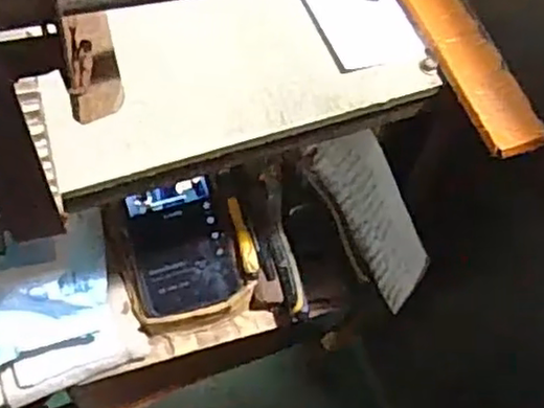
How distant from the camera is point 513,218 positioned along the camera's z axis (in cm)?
77.8

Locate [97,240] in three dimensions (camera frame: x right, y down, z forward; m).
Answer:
(-0.142, 0.029, 0.567)

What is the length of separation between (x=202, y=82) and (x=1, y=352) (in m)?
0.26

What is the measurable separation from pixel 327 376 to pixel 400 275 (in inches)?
22.46

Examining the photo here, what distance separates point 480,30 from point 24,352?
386 millimetres

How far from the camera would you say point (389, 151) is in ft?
1.94

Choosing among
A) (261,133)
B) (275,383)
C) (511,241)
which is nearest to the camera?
(261,133)

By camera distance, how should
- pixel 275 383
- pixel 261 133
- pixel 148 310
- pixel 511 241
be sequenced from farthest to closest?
1. pixel 275 383
2. pixel 511 241
3. pixel 148 310
4. pixel 261 133

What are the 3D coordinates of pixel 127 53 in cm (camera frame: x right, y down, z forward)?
(-8.5, -8.8, 40.4)

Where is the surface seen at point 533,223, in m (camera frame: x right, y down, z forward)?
(0.282, 0.020, 0.754)

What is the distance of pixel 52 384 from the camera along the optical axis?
54.4cm

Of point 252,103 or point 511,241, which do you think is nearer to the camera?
point 252,103

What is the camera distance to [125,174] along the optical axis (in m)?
0.37

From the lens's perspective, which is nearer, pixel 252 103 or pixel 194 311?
pixel 252 103

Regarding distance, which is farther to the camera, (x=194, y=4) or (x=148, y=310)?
(x=148, y=310)

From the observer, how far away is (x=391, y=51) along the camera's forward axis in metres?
0.42

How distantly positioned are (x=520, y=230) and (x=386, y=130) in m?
0.26

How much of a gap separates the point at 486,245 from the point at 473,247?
2.0cm

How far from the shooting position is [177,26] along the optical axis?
0.42 metres

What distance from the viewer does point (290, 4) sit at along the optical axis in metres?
0.43

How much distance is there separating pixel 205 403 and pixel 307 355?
0.19 metres

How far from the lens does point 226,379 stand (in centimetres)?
114.9

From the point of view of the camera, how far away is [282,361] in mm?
1127
